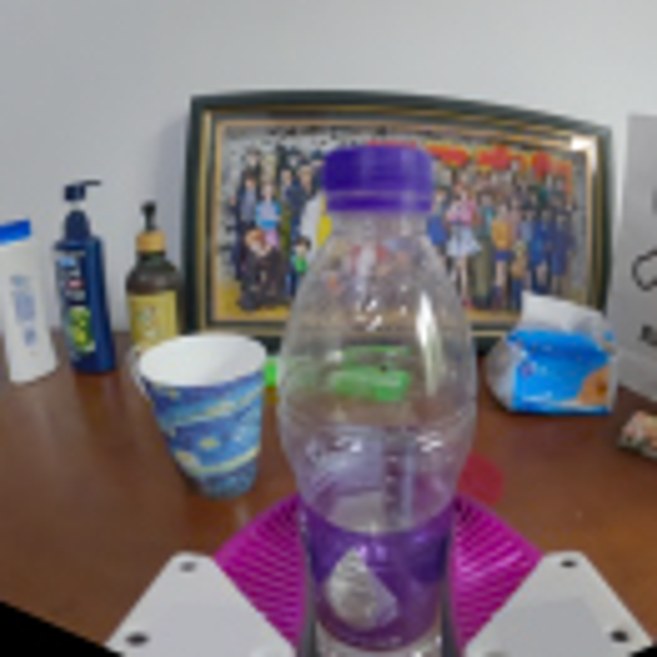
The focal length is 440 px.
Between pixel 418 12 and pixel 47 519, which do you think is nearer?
pixel 47 519

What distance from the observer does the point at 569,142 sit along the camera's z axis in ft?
1.729

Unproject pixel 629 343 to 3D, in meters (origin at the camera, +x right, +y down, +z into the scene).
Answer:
(0.373, 0.020, 0.454)

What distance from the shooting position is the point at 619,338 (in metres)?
0.465

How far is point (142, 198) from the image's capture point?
1.985ft

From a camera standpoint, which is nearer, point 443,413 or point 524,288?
point 443,413

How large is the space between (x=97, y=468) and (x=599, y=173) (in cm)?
72.7

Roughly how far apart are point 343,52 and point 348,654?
26.06 inches

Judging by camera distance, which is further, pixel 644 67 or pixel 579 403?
pixel 644 67

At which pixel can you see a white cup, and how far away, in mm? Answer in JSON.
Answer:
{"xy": [203, 403], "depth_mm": 265}

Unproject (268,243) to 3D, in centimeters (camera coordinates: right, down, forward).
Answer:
(-8.0, -11.0, 55.9)

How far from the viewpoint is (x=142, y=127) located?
1.882 ft

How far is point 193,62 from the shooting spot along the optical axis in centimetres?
54.5

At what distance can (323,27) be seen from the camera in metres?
0.529

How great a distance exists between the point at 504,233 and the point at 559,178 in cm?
12.8

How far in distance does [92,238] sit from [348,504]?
19.81 inches

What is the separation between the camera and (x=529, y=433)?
0.393 m

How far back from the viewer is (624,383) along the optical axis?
46.5 cm

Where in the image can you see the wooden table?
(17, 519)
